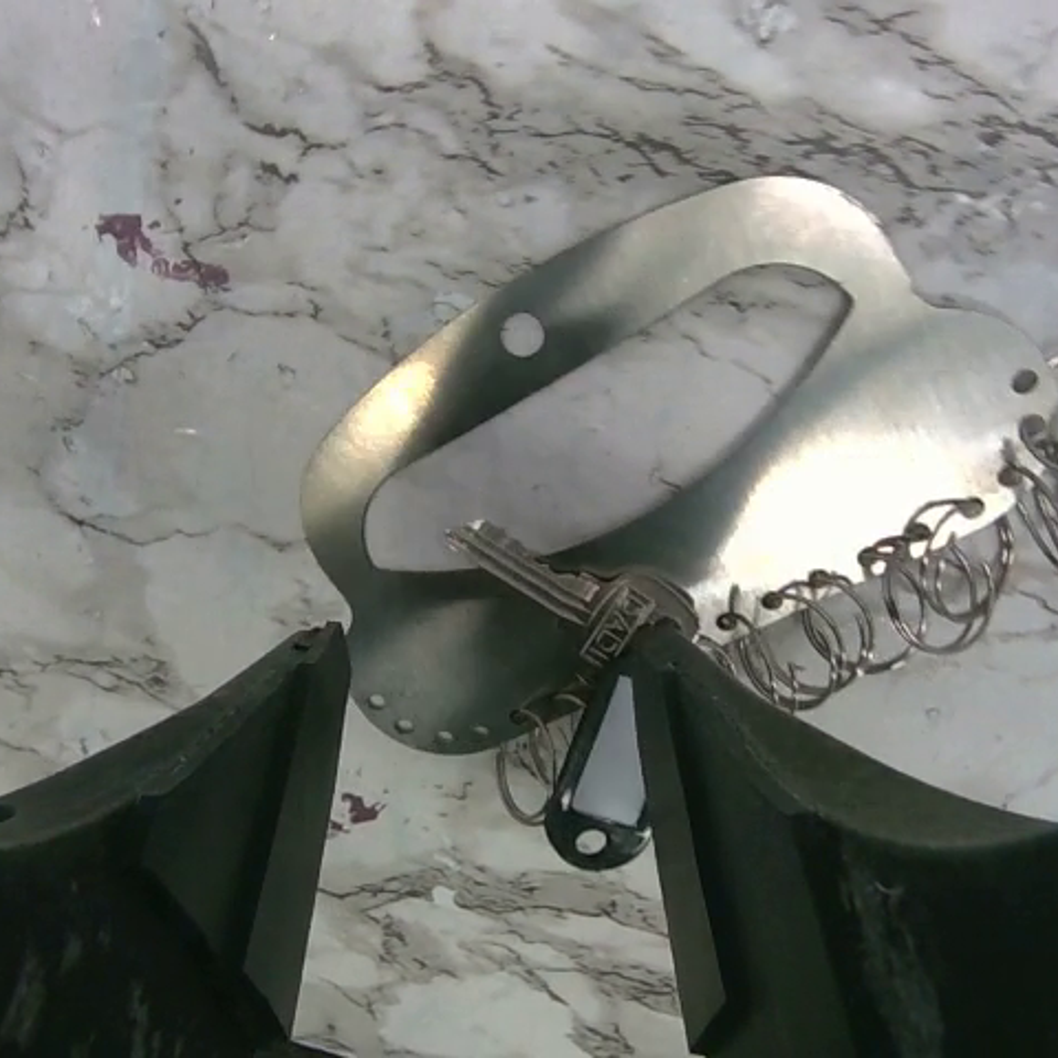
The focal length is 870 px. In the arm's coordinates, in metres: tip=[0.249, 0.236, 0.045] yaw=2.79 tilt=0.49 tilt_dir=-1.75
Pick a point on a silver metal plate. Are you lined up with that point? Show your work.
Silver metal plate: at (907, 402)
Going straight down, the gripper lands at: (505, 575)
Error right in the image ≈ 0.075 m
Error up in the image ≈ 0.037 m
Image right, in the arm's axes = (cos(yaw), sin(yaw)) = (cos(2.79), sin(2.79)) = (-0.939, 0.344)
Image up, in the arm's axes = (-sin(yaw), cos(yaw)) = (-0.344, -0.939)
Move = error right * image right + error up * image up = 0.075 * (-0.939, 0.344) + 0.037 * (-0.344, -0.939) = (-0.083, -0.009) m
New position = tip + move = (0.249, 0.236) + (-0.083, -0.009) = (0.166, 0.227) m
Distance to move = sqrt((-0.083)^2 + (-0.009)^2) = 0.083 m
Lined up (within 0.02 m)? 0.083 >= 0.02, so no
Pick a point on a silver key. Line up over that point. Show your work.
Silver key: at (613, 607)
Going straight down, the gripper lands at: (505, 575)
Error right in the image ≈ 0.022 m
Error up in the image ≈ -0.005 m
Image right, in the arm's axes = (cos(yaw), sin(yaw)) = (cos(2.79), sin(2.79)) = (-0.939, 0.344)
Image up, in the arm's axes = (-sin(yaw), cos(yaw)) = (-0.344, -0.939)
Move = error right * image right + error up * image up = 0.022 * (-0.939, 0.344) + (-0.005) * (-0.344, -0.939) = (-0.019, 0.012) m
New position = tip + move = (0.249, 0.236) + (-0.019, 0.012) = (0.230, 0.248) m
Distance to move = sqrt((-0.019)^2 + 0.012^2) = 0.022 m
Lined up to begin with (within 0.02 m)? 0.022 >= 0.02, so no
